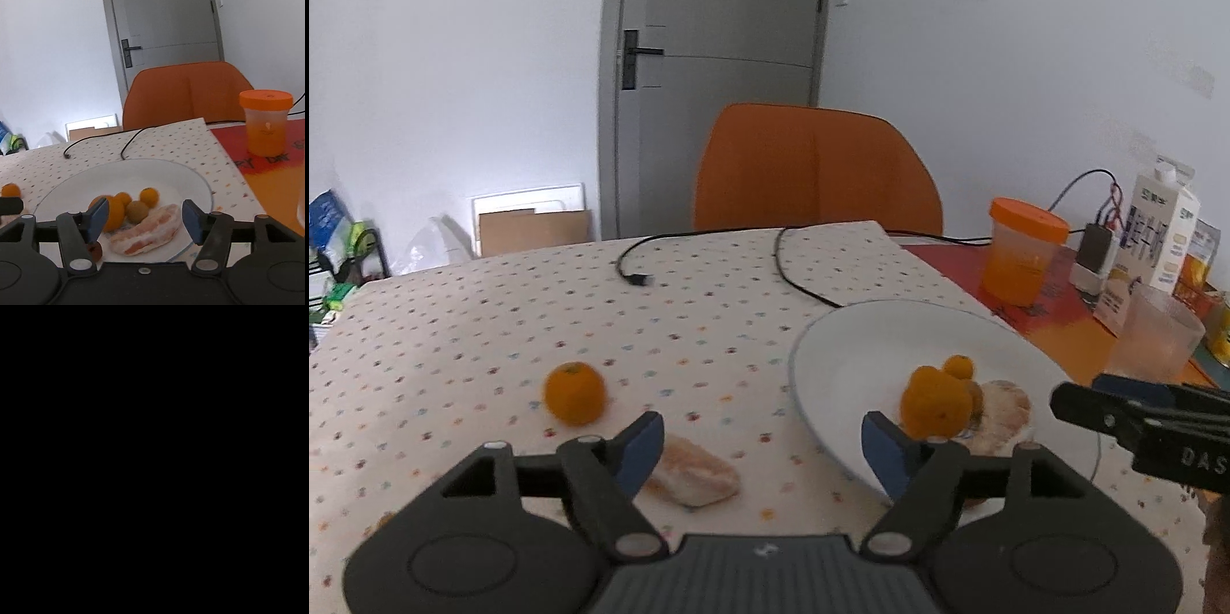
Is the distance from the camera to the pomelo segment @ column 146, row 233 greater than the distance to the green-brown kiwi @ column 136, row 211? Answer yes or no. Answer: No
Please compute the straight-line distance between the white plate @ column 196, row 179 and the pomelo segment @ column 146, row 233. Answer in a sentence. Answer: It's about 3.6 inches.
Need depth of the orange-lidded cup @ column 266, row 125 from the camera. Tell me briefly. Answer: Estimated at 12.7 inches.
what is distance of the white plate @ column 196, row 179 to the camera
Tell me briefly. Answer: 9.9 inches, roughly.
